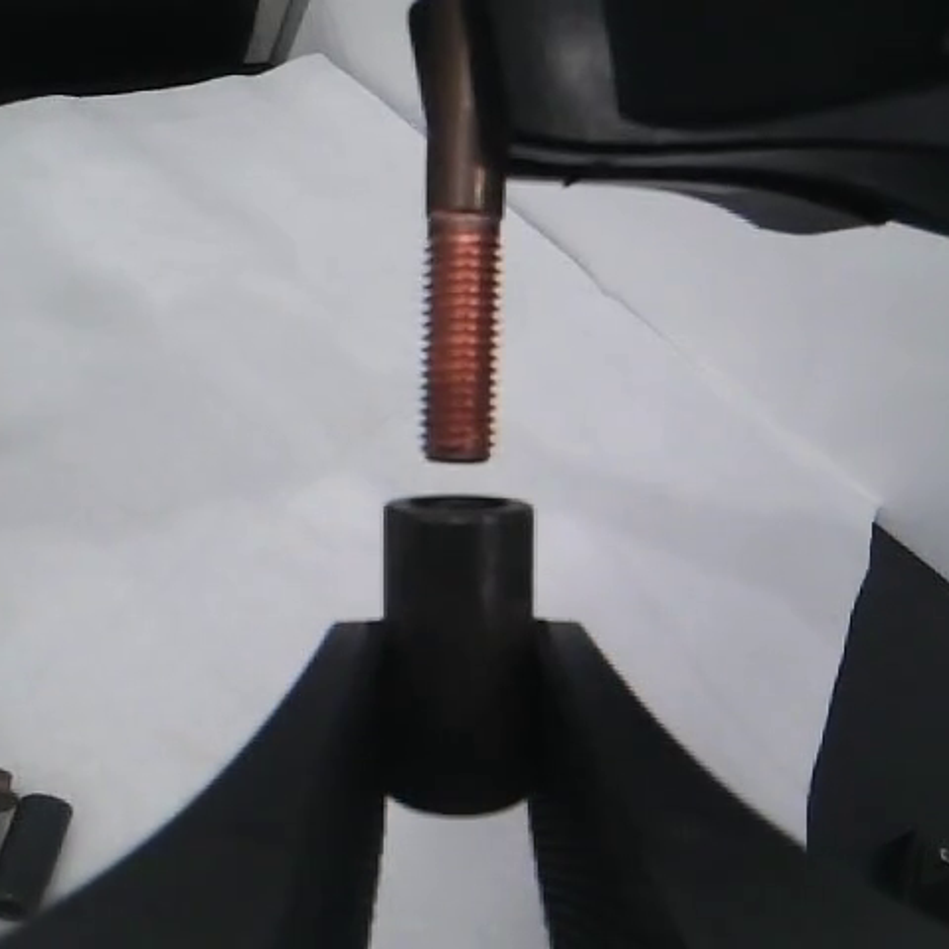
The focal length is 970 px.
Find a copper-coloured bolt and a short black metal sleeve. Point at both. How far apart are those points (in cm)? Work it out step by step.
Copper-coloured bolt: at (463, 167), depth ≈ 11.8 cm
Short black metal sleeve: at (18, 880), depth ≈ 29.6 cm
Offset across the image ≈ 21.1 cm
Depth offset = 29.6 - 11.8 = 17.8 cm
Straight-line distance = √(offset across the image² + depth offset²) = √(21.1² + 17.8²) = 27.6 cm
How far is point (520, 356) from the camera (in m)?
0.65
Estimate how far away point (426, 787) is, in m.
0.11
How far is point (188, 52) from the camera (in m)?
0.74
